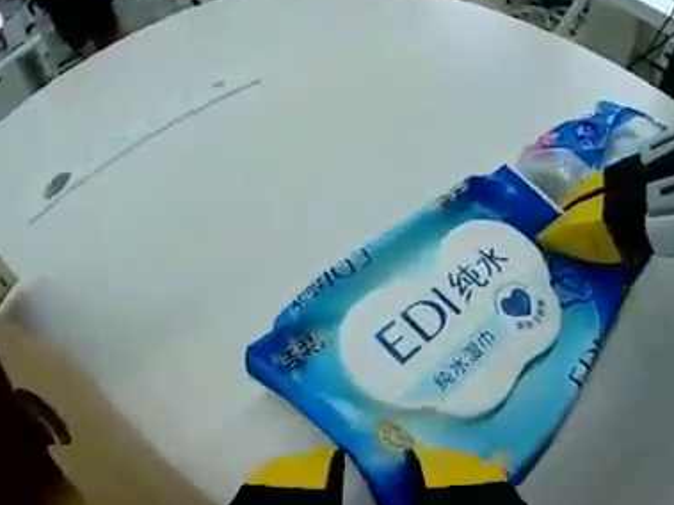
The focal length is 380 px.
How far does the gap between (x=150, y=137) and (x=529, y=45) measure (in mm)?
477

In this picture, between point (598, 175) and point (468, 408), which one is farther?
point (598, 175)

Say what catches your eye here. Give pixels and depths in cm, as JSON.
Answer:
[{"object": "white counter", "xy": [203, 198], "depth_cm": 26.3}]

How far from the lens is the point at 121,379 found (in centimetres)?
18.2

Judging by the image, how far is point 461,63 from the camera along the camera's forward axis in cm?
36.5

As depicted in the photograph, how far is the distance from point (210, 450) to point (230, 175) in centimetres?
19.4

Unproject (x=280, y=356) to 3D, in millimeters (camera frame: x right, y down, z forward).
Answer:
(-24, 41, 147)

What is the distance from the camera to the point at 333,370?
144 millimetres

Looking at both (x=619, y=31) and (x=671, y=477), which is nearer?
(x=671, y=477)

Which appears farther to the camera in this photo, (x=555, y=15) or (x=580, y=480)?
(x=555, y=15)

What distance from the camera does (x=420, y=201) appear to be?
237mm

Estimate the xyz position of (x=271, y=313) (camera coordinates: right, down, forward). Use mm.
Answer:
(-36, 32, 198)

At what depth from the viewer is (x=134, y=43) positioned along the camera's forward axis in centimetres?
61.7

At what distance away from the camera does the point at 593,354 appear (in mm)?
134

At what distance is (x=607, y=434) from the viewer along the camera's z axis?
0.133m

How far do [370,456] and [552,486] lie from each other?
93 millimetres

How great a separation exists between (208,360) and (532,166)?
8.41 inches

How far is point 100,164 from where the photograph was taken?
0.322 meters
